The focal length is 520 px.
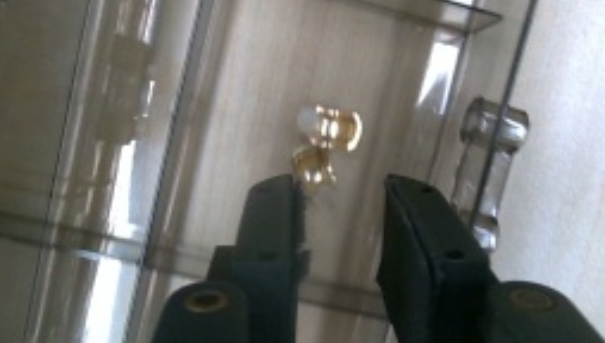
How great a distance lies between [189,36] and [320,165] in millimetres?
45

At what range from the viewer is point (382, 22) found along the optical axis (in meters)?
0.131

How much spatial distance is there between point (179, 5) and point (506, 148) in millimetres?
84

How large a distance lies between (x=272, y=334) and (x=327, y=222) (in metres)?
0.063

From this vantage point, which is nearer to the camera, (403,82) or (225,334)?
(225,334)

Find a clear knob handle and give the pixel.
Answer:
(491, 156)

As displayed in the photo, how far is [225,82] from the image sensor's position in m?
0.128

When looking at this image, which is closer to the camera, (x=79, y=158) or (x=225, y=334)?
(x=225, y=334)

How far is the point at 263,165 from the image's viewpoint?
0.428 feet

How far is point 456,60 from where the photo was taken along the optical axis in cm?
13.3

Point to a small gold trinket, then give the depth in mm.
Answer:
[325, 139], 131 mm

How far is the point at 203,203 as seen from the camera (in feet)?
0.425

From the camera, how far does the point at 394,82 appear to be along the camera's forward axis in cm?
13.2

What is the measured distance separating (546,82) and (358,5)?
53mm

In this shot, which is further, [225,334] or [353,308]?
[353,308]

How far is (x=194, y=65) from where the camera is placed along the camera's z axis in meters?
0.127

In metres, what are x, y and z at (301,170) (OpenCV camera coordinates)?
(0.000, 0.000, 0.131)

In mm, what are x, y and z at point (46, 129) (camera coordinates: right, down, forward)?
(-62, -10, 124)

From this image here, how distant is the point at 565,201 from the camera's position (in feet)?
0.456
